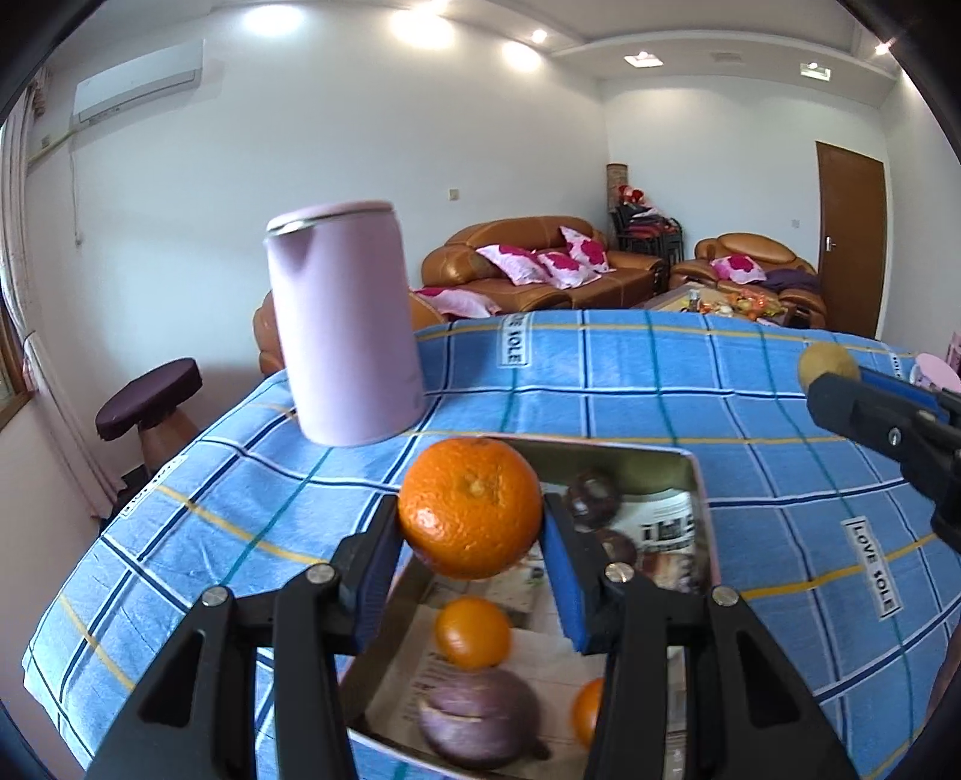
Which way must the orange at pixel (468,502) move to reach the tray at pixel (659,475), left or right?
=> right
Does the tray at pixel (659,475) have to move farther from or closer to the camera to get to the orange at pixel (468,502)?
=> closer
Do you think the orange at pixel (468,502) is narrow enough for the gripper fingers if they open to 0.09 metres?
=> Yep.
